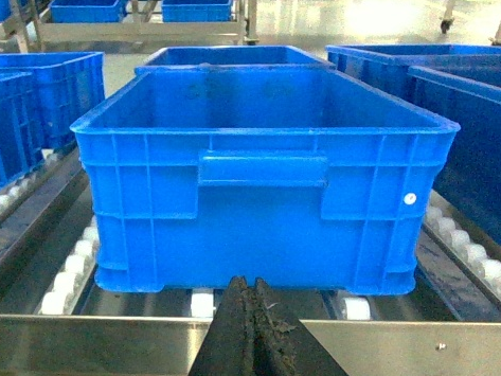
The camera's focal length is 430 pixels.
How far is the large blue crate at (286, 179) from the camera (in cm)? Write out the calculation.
True span ~ 28.9 cm
Edge pixels: (90, 177), (432, 181)
Apparent span = sqrt((432 - 90)**2 + (181 - 177)**2) = 342 px
Distance = focal length * true span / apparent span = 430 * 28.9 / 342 = 36.3 cm
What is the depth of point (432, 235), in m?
0.566
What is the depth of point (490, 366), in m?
0.364
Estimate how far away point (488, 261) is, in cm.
47.5
